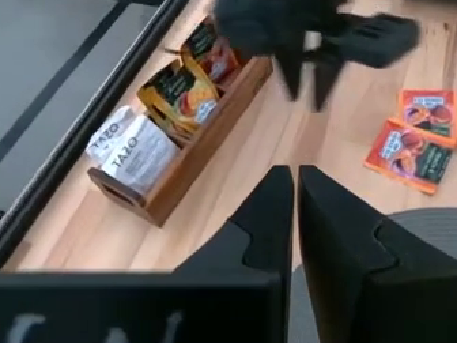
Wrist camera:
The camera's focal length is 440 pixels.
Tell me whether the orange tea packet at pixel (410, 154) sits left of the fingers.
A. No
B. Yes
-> A
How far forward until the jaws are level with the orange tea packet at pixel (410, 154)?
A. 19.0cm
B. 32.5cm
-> B
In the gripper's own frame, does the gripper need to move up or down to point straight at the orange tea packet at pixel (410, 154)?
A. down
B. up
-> A
